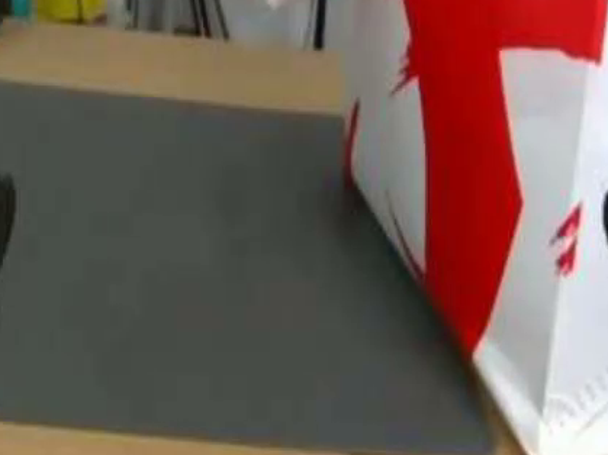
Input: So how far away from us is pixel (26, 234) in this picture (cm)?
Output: Pixel (26, 234) sits about 41.1 centimeters away.
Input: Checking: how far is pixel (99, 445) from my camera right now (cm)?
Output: That's 28.4 centimeters.
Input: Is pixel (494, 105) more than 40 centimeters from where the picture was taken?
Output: no
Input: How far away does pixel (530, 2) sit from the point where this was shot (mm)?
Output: The camera is 278 millimeters from pixel (530, 2).
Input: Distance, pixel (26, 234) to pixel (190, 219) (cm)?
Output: approx 10.3 centimeters
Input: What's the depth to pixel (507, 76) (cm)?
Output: 29.0 centimeters or so.
